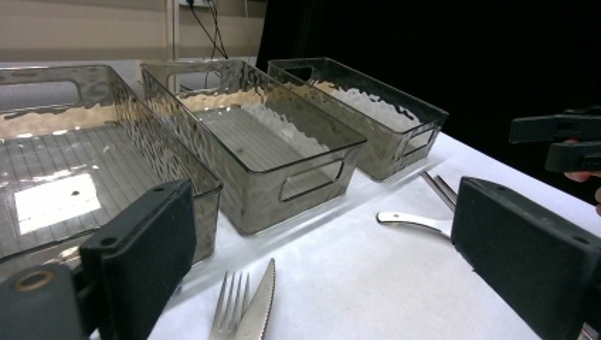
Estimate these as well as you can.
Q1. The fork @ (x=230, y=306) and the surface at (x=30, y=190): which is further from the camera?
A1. The surface at (x=30, y=190).

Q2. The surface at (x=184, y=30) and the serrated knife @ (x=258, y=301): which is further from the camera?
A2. The surface at (x=184, y=30).

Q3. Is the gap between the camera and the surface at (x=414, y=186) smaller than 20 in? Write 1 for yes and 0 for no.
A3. 1

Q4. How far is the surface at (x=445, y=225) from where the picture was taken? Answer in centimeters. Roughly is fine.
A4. 34 cm.

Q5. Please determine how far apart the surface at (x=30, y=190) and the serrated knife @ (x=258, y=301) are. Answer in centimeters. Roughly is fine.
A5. 24 cm.

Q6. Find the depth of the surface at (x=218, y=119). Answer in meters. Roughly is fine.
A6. 0.46 m.

